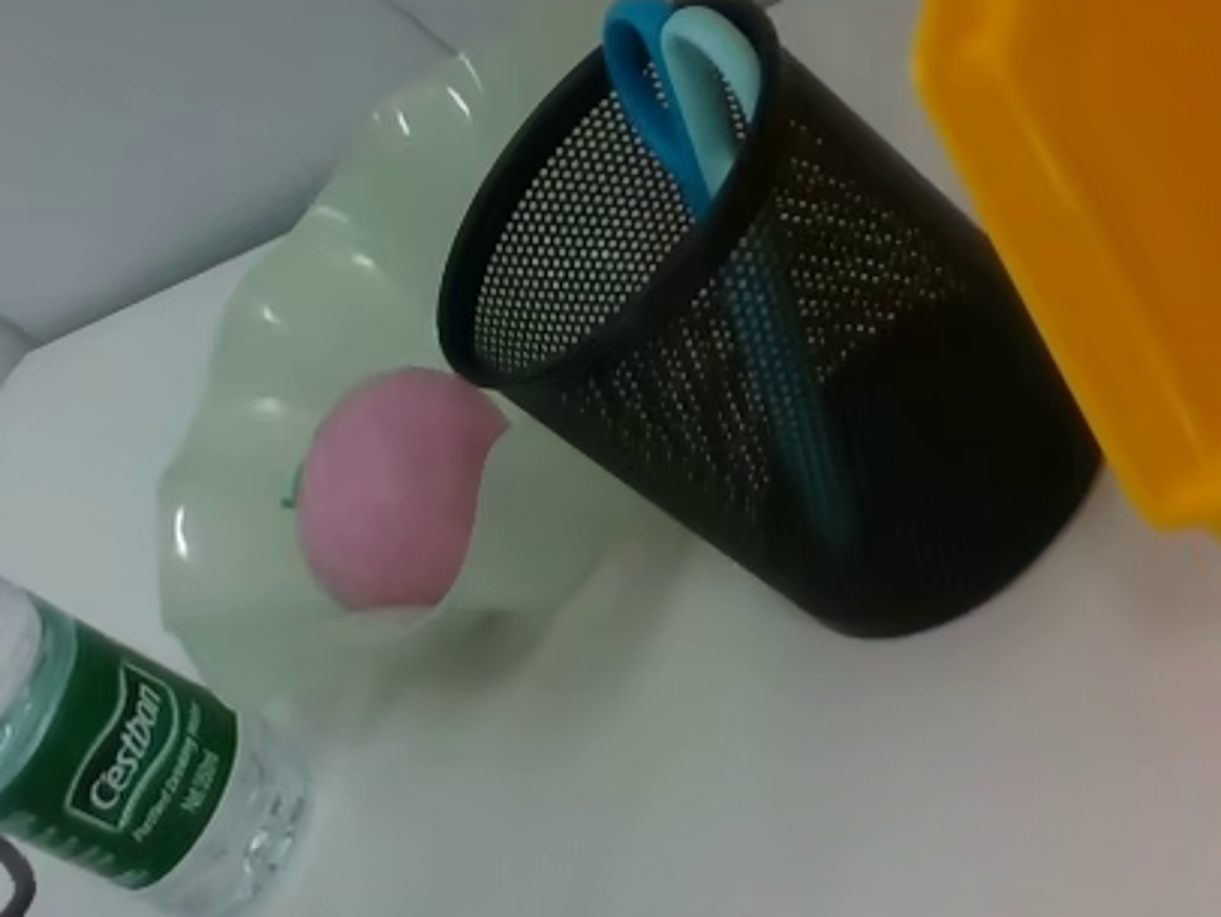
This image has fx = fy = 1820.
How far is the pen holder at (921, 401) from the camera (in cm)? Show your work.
Real span ~ 12.9 cm
Edges: (532, 114), (1004, 586)
Span in the image = sqrt((1004 - 532)**2 + (586 - 114)**2) = 668 px
Depth = focal length * real span / span in the image = 1820 * 12.9 / 668 = 35.1 cm
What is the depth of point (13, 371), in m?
0.951
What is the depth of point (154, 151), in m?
0.737
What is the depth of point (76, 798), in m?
0.466
